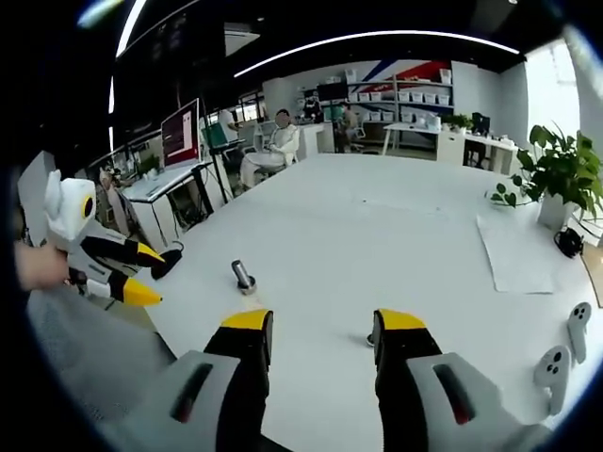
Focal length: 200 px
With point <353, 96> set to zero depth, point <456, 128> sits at -2.483 m.
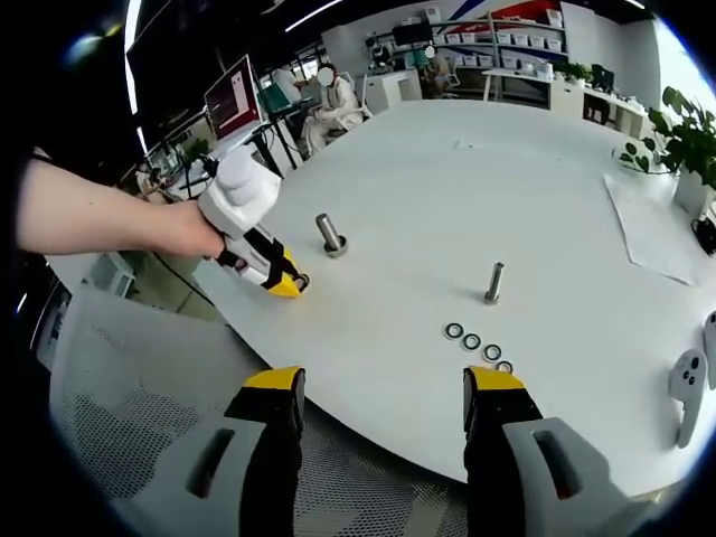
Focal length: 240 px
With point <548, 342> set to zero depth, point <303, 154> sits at 2.311 m.
